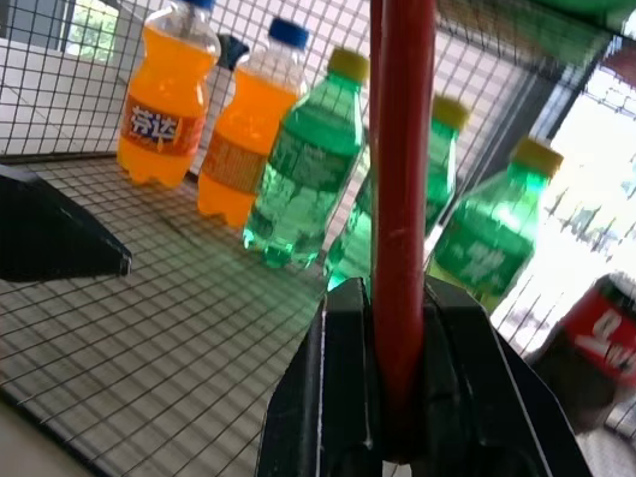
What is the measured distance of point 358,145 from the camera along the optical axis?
0.33m

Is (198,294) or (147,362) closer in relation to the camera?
(147,362)

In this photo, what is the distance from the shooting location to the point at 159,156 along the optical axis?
1.246 feet

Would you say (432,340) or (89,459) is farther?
(89,459)

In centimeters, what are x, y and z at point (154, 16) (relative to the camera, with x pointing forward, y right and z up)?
(36.8, -12.4, 16.9)

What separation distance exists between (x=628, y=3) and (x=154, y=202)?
0.33 metres

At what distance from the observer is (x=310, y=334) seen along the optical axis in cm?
7.3

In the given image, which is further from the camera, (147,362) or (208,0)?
(208,0)

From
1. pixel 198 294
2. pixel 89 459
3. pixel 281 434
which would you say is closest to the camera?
pixel 281 434

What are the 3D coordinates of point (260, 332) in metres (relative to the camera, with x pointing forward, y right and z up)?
(0.284, -0.034, -0.056)

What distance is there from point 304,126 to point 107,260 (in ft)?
0.66

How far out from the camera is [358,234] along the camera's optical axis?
1.077 feet

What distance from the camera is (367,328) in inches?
2.88

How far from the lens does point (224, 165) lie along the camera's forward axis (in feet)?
1.18

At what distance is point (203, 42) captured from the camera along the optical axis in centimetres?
36.5

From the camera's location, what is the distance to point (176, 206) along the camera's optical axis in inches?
15.18

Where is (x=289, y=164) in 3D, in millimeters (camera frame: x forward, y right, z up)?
(323, -19, 50)

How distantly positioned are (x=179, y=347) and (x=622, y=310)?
9.67 inches

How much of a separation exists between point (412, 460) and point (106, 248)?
10.8 cm

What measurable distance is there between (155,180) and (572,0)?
1.069ft

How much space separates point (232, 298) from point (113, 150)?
0.680 feet

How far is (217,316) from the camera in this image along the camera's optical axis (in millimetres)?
281

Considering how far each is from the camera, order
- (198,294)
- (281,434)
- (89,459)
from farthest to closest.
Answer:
(198,294) > (89,459) > (281,434)
